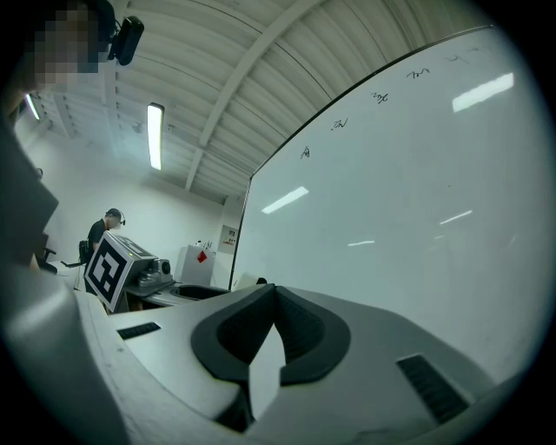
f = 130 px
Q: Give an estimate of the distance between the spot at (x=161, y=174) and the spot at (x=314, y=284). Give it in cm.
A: 332.4
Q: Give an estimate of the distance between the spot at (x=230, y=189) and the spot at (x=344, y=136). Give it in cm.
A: 281.6
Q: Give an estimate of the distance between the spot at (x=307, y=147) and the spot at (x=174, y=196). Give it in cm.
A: 295.6
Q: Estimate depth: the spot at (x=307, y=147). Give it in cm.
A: 33.6
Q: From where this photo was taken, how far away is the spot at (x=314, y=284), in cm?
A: 20.0
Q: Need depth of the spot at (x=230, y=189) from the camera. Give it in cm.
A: 274.3
